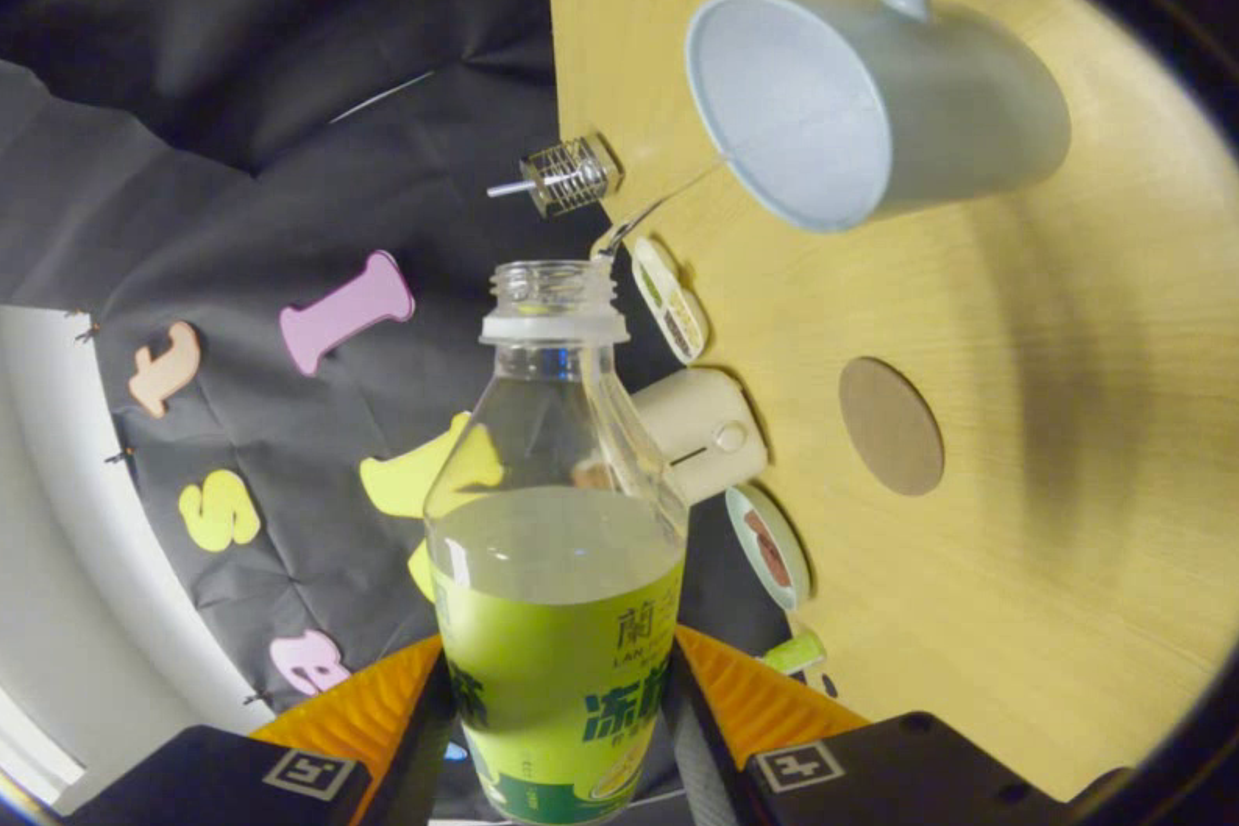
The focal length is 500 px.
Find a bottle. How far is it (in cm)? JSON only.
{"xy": [553, 506], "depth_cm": 9.5}
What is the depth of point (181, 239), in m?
0.810
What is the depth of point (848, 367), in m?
0.286
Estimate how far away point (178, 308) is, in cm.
84.4
